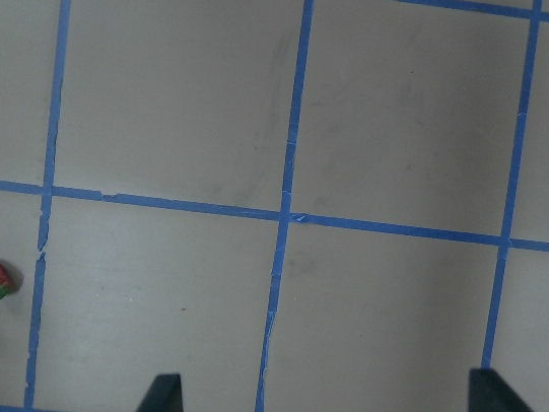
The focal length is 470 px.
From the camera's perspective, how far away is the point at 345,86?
0.49 meters

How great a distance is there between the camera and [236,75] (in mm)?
485

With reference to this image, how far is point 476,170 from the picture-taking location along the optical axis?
19.40 inches

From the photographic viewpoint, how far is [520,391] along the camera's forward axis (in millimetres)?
505

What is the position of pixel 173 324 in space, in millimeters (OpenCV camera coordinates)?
(-107, 125, 497)

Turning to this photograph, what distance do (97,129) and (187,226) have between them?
0.13 meters

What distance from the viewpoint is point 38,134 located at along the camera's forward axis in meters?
0.48

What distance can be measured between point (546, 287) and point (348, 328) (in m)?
0.22

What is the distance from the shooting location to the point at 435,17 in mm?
484

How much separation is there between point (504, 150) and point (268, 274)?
28.2cm

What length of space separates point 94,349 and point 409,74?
1.433 ft

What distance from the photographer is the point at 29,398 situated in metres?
0.50

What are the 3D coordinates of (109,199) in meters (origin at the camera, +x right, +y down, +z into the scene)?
(-0.170, -0.007, 0.490)

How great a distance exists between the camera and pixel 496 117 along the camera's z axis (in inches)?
19.29

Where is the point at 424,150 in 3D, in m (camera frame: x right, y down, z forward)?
(0.157, -0.058, 0.491)

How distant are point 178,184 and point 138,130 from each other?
6.8 centimetres

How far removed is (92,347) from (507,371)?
0.45 m

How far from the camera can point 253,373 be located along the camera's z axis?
501mm
